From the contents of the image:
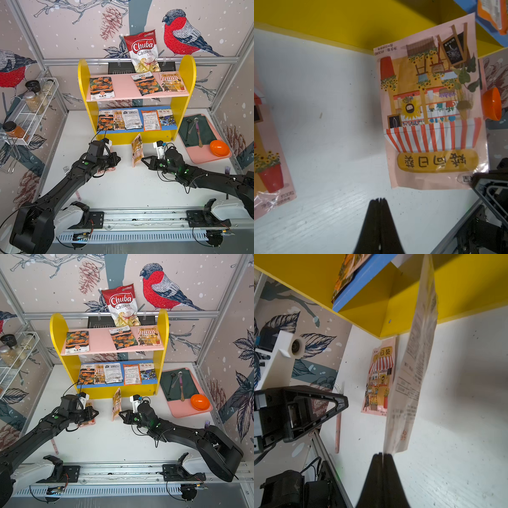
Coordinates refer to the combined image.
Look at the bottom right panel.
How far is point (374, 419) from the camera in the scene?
1.078ft

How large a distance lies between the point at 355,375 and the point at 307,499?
320 mm

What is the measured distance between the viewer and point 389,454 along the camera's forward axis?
91 millimetres

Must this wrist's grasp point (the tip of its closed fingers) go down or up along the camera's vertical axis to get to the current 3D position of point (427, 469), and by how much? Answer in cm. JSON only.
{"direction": "down", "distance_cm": 6.8}

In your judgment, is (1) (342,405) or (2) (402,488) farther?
(1) (342,405)

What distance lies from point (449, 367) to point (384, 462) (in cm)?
18.0

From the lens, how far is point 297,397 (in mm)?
191

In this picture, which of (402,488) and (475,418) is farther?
(475,418)

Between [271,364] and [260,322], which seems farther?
[260,322]

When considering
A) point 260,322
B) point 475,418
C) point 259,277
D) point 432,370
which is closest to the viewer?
point 475,418

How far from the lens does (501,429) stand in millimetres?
153

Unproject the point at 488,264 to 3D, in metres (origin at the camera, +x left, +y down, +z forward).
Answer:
(-0.152, -0.154, 0.199)

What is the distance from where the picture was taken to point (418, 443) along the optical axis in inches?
8.87

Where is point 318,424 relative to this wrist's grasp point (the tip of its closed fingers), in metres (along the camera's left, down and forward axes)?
(0.086, 0.005, 0.100)

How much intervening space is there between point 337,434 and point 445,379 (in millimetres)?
362

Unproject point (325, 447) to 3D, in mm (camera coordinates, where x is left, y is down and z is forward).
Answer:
(199, 223, 512)

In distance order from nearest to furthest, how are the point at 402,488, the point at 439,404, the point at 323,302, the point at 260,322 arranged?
the point at 402,488 < the point at 439,404 < the point at 323,302 < the point at 260,322

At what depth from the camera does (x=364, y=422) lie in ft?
1.17

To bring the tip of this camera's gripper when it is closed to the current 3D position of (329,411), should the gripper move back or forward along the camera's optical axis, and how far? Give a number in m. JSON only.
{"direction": "forward", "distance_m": 0.102}

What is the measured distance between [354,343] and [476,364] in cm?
44.6

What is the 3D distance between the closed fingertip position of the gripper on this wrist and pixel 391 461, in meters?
0.01

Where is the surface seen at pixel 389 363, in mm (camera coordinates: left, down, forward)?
(-21, -38, 331)

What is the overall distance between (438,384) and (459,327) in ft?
0.29

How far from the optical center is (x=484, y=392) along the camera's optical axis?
17.3 centimetres

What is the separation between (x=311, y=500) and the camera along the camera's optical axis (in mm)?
342

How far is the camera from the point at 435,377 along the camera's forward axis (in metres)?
0.23

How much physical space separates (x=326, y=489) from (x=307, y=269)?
0.48m
